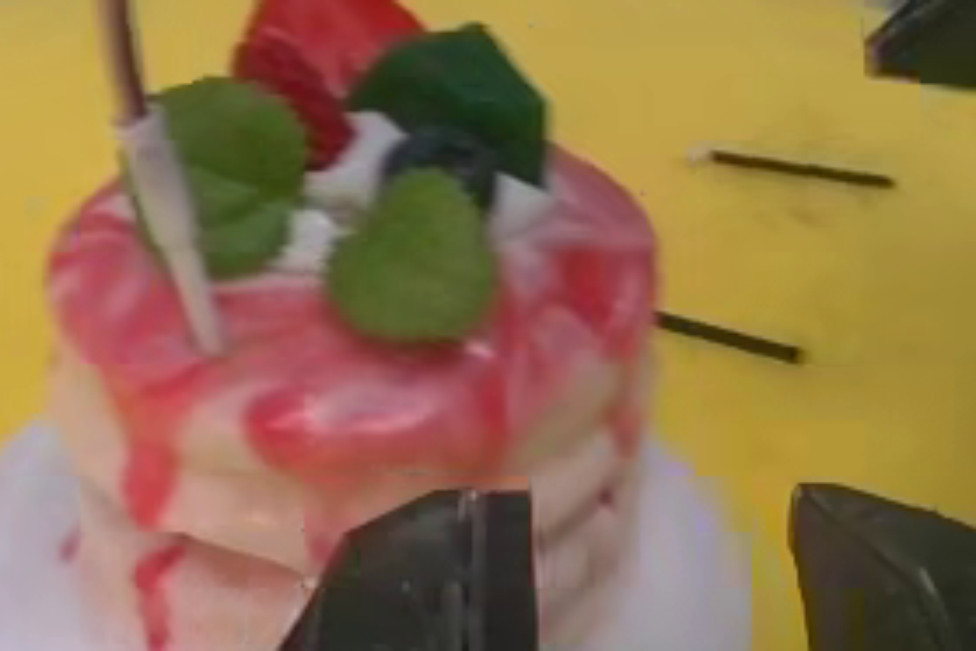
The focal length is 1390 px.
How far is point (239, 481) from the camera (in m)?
0.16
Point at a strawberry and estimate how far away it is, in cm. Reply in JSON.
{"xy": [267, 61], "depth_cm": 16.8}
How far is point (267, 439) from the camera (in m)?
0.16
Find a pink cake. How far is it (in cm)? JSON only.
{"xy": [236, 463], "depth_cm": 15.9}
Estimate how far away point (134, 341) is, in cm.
16.2
